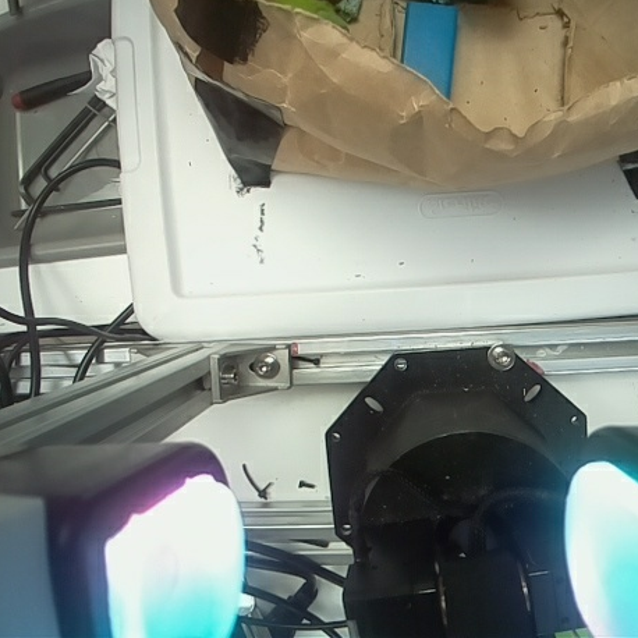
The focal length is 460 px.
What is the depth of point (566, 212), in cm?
29.1
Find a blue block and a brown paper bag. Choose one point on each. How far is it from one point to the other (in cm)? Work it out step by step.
Blue block: at (429, 25), depth ≈ 26.0 cm
Brown paper bag: at (584, 67), depth ≈ 26.6 cm
Difference in the image plane ≈ 9.5 cm
Depth difference = 26.6 - 26.0 = 0.6 cm
Total distance = sqrt(difference in the image plane^2 + depth difference^2) = sqrt(9.5^2 + 0.6^2) = 9.5 cm
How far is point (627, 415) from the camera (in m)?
0.303
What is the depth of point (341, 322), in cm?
30.6
